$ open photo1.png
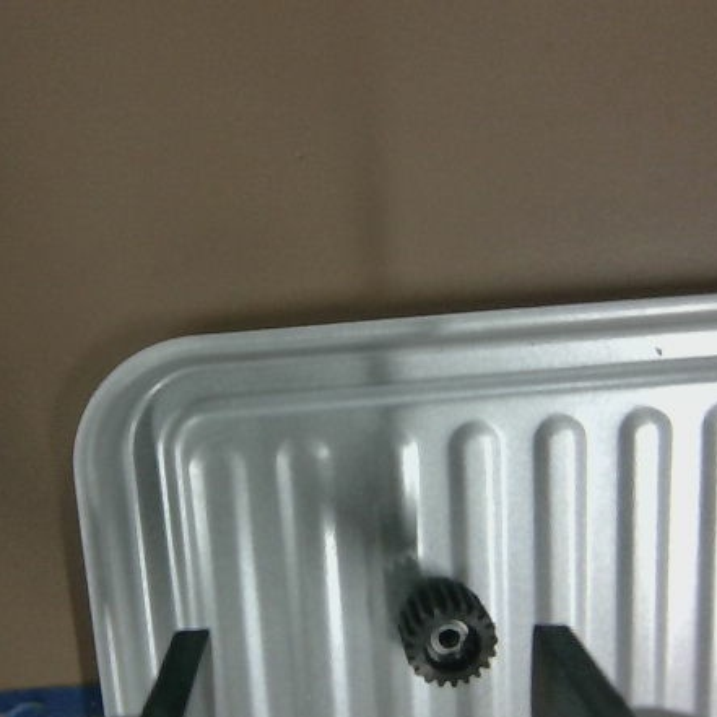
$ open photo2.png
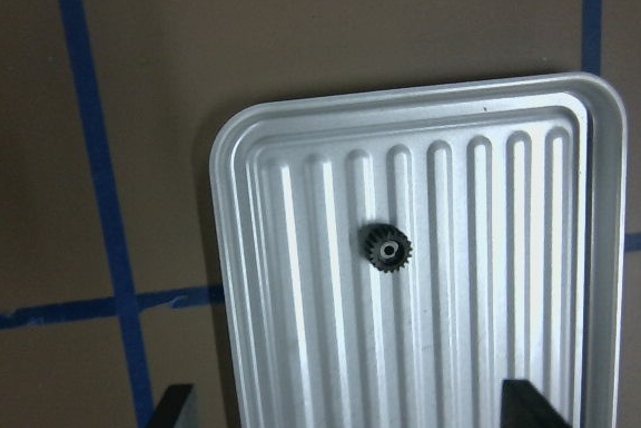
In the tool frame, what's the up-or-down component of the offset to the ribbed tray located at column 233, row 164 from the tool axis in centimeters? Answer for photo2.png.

up by 6.9

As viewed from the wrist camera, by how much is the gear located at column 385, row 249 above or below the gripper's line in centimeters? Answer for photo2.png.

up by 2.8

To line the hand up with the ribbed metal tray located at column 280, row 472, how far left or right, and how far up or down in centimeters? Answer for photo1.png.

left by 2.0, up by 3.7

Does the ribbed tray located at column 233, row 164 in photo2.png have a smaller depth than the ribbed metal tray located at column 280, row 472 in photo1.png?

Nope.

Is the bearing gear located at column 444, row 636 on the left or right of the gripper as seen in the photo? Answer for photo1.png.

right

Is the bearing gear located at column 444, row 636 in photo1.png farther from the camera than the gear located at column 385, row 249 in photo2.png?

Nope.

